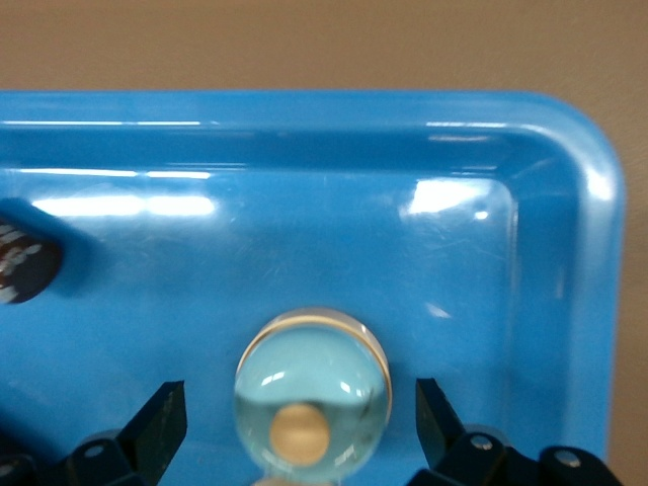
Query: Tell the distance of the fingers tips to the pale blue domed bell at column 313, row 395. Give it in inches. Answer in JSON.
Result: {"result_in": 1.4}
